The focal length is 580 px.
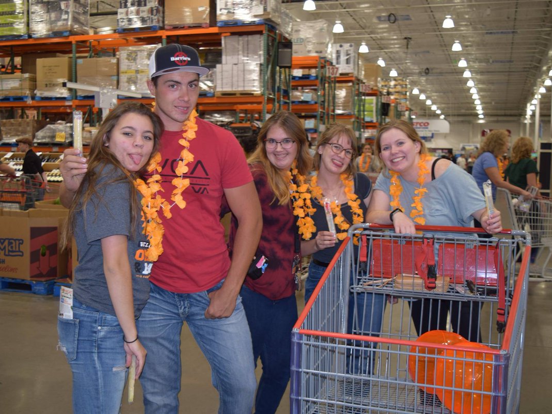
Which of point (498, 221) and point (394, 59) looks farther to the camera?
point (394, 59)

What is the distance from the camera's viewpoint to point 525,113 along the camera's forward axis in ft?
131

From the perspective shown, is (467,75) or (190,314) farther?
(467,75)

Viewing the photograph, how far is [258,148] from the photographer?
279 centimetres

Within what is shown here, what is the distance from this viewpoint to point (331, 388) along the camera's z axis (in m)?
1.97

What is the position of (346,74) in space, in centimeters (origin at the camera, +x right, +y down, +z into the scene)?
(142, -266, 1167)

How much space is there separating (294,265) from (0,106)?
8.58m

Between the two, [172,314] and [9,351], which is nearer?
[172,314]

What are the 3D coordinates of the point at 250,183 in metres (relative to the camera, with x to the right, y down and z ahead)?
(-0.10, -0.09, 2.26)

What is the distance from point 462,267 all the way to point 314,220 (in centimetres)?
79

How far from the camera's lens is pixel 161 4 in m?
7.83

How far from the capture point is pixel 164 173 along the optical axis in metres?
2.15

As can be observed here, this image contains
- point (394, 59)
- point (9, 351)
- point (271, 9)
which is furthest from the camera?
point (394, 59)

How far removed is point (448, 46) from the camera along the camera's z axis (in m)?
20.5

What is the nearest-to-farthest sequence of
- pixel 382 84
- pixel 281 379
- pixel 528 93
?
pixel 281 379, pixel 382 84, pixel 528 93

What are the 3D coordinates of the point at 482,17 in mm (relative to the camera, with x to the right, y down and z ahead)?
(5846, -5358, 16421)

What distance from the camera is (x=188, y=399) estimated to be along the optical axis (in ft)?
11.6

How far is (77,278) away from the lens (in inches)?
75.6

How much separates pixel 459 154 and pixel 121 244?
1314 inches

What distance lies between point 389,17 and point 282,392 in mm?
15343

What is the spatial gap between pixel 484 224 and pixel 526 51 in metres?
21.4

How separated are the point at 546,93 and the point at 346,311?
3249 cm

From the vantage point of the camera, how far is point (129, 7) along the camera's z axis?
7.92 m
